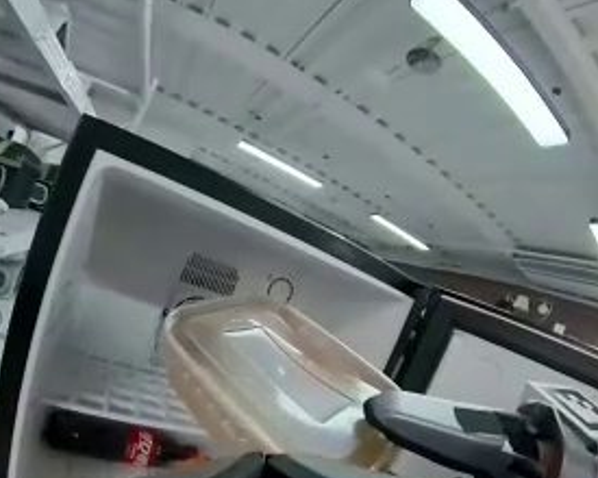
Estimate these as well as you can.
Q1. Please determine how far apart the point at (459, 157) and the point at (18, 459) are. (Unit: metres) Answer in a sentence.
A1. Between the point at (459, 157) and the point at (18, 459), the distance is 3.52 m.

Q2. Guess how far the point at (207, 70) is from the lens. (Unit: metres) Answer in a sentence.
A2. Measured from the camera, the point at (207, 70) is 3.15 m away.

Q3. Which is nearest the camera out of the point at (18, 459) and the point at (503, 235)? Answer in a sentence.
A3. From the camera's viewpoint, the closer of the point at (18, 459) and the point at (503, 235) is the point at (18, 459).

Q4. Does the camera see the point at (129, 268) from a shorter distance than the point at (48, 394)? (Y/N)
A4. N

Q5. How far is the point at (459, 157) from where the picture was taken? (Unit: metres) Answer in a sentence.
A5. The distance from the camera to the point at (459, 157) is 3.06 m.

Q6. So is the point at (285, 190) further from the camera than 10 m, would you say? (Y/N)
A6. N

